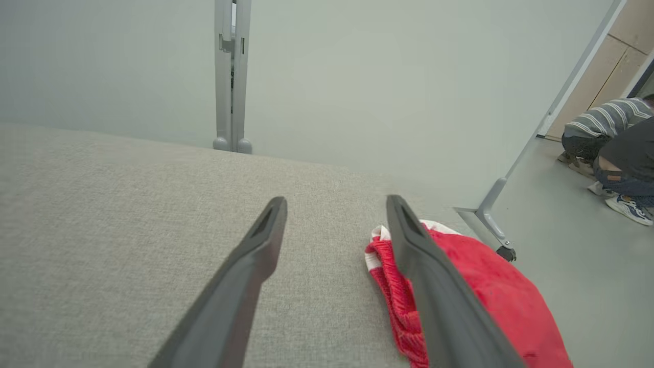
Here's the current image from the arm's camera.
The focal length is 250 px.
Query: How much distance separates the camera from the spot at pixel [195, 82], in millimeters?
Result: 624
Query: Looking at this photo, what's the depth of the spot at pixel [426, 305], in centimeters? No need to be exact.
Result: 7
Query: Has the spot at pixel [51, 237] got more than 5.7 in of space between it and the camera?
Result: Yes.
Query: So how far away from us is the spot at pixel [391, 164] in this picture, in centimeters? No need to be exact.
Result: 85
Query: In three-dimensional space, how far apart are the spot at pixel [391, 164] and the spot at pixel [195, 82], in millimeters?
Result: 622
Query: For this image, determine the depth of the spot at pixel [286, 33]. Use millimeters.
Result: 599
